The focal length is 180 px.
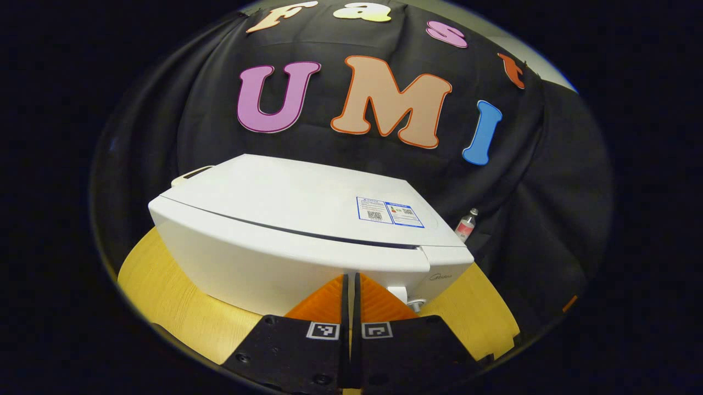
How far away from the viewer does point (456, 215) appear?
24.21 inches

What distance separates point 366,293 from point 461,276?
0.499m

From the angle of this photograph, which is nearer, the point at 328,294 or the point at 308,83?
the point at 328,294

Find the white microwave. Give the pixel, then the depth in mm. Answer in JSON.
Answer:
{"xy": [297, 220], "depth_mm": 164}

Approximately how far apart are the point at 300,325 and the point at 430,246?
149mm

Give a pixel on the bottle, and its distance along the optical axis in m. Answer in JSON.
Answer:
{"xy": [467, 224], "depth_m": 0.488}

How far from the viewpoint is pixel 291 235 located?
0.142 metres

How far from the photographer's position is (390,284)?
0.479 feet

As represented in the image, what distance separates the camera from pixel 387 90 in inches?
16.14

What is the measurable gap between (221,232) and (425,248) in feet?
0.634

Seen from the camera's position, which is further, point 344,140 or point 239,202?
point 344,140

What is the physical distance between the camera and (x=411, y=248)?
0.541 ft

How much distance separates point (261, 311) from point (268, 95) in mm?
662

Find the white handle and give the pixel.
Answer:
[399, 293]

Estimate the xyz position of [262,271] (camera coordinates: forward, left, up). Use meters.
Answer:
(0.133, 0.080, -0.072)

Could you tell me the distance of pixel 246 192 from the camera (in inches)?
7.45

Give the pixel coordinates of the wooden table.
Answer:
(165,291)

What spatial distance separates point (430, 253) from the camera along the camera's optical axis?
155 millimetres

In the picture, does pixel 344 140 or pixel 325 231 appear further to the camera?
pixel 344 140

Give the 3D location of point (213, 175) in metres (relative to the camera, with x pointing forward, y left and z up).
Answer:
(0.206, 0.210, 0.045)

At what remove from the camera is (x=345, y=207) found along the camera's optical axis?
0.208m
